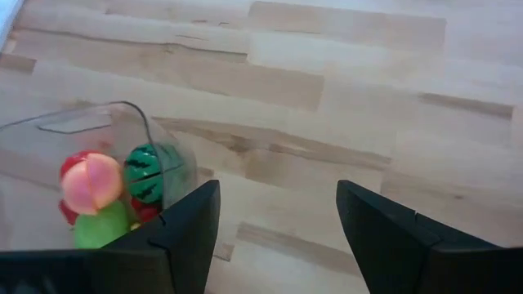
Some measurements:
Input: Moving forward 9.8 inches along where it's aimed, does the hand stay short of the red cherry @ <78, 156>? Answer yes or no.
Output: no
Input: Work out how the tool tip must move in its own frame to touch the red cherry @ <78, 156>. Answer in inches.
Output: 7.4 inches to the left; 1.8 inches down; 5.5 inches forward
